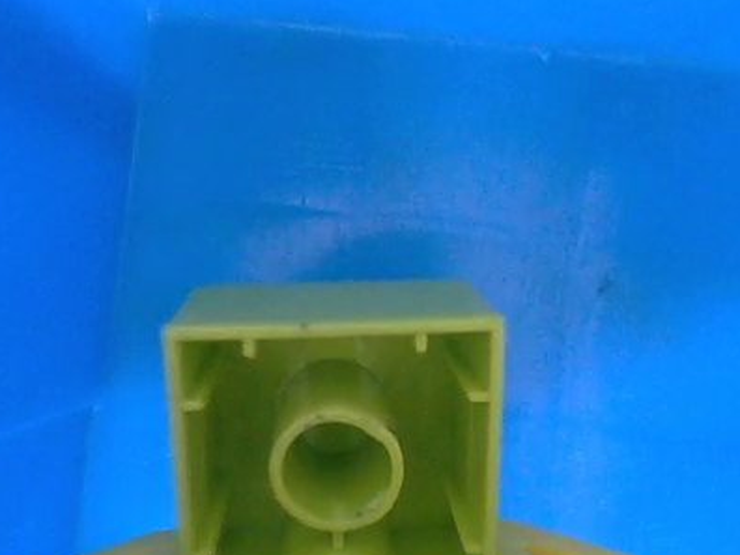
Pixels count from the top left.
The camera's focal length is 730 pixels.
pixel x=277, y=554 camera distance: 0.084 m.
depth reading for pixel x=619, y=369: 0.134 m.
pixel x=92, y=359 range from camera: 0.124 m.
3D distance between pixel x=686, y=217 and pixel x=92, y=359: 0.109 m.
